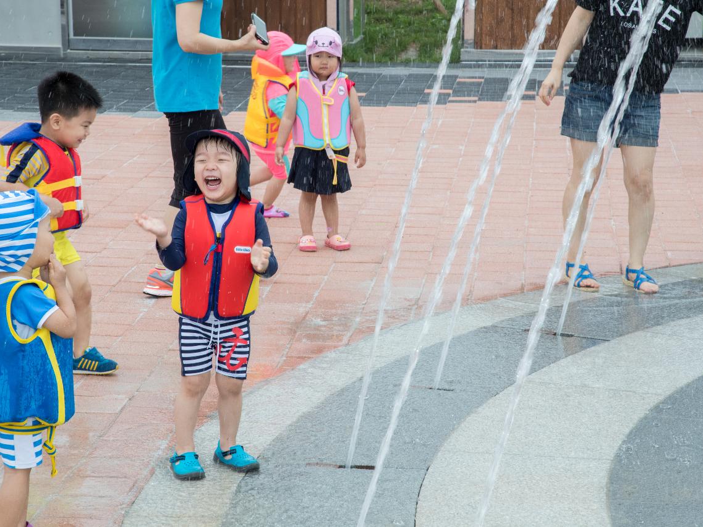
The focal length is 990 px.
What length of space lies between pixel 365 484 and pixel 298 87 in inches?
128

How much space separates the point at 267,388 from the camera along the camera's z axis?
4179mm

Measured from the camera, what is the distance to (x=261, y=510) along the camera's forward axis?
125 inches

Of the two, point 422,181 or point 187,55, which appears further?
point 422,181

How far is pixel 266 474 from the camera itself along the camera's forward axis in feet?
11.2

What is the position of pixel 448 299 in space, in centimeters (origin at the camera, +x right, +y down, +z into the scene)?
(53, 20, 540)

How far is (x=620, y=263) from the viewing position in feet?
19.7

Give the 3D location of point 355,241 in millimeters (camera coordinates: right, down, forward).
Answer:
(24, -145, 6470)

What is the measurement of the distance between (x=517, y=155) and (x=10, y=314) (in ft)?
21.7

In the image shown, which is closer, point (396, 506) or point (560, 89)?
point (396, 506)

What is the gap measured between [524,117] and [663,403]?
22.8 ft

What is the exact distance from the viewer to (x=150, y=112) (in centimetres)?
1083

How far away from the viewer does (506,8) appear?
46.8 ft

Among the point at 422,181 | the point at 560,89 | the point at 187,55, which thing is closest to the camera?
the point at 187,55

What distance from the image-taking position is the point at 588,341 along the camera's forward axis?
473 centimetres

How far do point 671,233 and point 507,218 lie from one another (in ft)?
3.58

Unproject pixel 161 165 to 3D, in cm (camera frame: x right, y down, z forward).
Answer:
(-163, -84, 851)

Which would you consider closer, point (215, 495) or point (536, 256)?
point (215, 495)

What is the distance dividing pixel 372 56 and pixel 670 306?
10.7 metres

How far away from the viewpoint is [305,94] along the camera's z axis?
6020 mm

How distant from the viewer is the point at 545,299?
183 inches

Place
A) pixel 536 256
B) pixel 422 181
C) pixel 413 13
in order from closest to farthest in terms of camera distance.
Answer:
pixel 536 256 < pixel 422 181 < pixel 413 13

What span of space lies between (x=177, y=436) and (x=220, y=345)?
0.36 m
